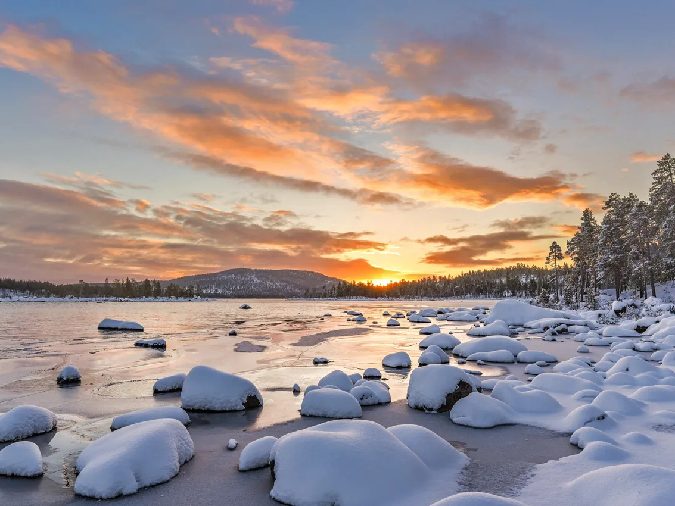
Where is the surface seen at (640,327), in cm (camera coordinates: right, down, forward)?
(2205, 541, 2871)

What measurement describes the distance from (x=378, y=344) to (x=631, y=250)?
43.9m

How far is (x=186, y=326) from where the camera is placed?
41078 mm

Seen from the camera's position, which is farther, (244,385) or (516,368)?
(516,368)

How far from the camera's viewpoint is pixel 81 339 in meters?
29.2

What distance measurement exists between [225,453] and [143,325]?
40.6 metres

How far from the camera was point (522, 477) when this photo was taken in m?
6.76

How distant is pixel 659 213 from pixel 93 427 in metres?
62.8

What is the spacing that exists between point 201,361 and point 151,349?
6.51m

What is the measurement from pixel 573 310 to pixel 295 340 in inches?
1653

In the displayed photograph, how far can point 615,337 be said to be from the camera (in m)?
26.8

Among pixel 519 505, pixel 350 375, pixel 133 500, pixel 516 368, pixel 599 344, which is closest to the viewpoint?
pixel 519 505

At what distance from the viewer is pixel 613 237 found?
52714 millimetres

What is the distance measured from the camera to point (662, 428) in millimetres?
8883

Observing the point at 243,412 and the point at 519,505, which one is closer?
the point at 519,505

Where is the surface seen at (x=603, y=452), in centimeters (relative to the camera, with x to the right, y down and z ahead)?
(486, 365, 723)

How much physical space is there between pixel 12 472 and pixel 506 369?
655 inches

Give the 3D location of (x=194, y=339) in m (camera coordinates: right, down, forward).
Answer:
(-10.28, 6.22, 29.60)

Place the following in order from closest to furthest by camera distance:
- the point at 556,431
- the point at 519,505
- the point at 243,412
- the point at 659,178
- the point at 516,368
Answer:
the point at 519,505, the point at 556,431, the point at 243,412, the point at 516,368, the point at 659,178

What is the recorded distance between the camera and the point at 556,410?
1057 cm

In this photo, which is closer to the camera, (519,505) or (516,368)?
(519,505)

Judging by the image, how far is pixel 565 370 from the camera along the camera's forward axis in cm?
1490

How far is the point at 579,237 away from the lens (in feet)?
226
